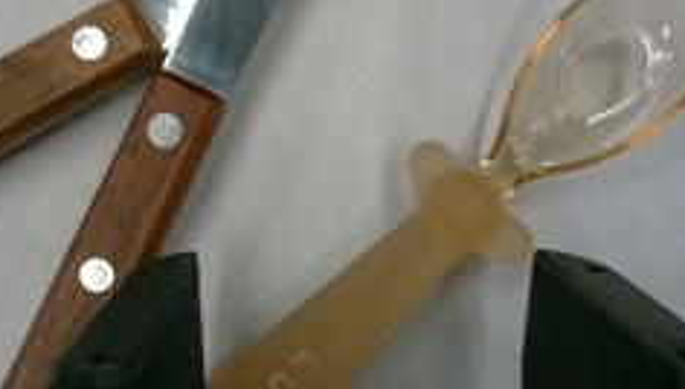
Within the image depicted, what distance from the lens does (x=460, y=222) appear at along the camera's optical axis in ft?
0.37

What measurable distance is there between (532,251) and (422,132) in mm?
31

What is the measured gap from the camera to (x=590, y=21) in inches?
5.09

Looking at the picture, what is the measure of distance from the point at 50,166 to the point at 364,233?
62 millimetres

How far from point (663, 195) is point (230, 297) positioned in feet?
0.28

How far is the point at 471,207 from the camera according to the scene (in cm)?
11.3

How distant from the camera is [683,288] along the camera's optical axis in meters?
0.12

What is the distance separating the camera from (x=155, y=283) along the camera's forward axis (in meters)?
0.08

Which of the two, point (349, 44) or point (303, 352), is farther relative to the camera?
point (349, 44)

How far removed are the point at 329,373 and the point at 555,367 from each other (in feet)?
0.12

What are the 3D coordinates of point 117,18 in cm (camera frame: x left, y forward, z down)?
(4.0, 11.2, -3.1)

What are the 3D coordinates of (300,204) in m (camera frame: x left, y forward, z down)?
(0.008, 0.122, 0.002)

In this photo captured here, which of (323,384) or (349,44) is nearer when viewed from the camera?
(323,384)

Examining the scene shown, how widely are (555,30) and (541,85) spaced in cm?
1.2

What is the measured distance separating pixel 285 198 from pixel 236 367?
3.3 centimetres

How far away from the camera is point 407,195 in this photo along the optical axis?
4.83 inches

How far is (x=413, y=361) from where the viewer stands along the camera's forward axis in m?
0.12

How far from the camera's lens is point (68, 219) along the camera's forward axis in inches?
4.69

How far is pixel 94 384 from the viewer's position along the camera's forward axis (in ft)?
0.20

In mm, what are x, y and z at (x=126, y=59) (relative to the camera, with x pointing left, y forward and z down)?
(38, 112, -24)
